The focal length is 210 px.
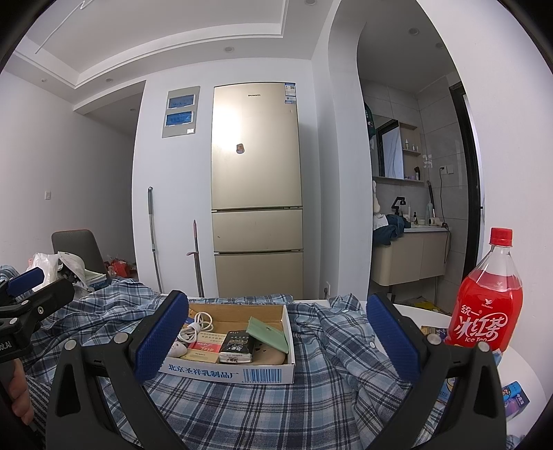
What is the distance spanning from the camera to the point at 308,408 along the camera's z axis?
18.5cm

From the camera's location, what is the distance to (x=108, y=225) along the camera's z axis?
8.324ft

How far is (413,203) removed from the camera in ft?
5.721

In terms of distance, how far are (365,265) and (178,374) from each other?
1345 mm

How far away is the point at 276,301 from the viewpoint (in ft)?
1.708

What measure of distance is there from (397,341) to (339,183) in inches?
51.87

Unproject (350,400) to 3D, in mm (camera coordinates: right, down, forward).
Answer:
(91, 206, 185)

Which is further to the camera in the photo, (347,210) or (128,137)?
(128,137)

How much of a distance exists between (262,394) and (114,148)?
3.831 metres

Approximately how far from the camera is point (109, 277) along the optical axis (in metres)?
1.002

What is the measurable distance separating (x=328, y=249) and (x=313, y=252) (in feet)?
0.726

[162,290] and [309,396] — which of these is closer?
[309,396]

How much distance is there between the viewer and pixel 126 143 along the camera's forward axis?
281.7 centimetres

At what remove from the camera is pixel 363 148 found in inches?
49.59

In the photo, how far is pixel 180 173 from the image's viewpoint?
1.628 m

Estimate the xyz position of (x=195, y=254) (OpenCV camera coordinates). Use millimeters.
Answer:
(-546, 158, 1380)

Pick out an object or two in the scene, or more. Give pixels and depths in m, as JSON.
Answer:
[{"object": "green wallet", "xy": [268, 334], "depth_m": 0.302}]

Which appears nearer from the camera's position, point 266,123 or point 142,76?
point 266,123
